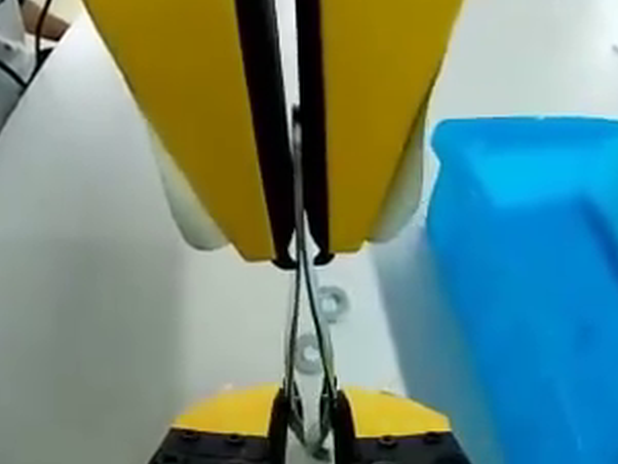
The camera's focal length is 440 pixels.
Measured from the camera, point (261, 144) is 46 millimeters away.
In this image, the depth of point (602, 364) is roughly 145 millimeters.
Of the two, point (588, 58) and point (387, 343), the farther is point (588, 58).
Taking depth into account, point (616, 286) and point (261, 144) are 200 millimeters apart.
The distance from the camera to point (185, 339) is 157 millimeters.
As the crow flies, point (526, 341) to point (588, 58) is 359 millimeters.
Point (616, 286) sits 170 millimeters from the camera.
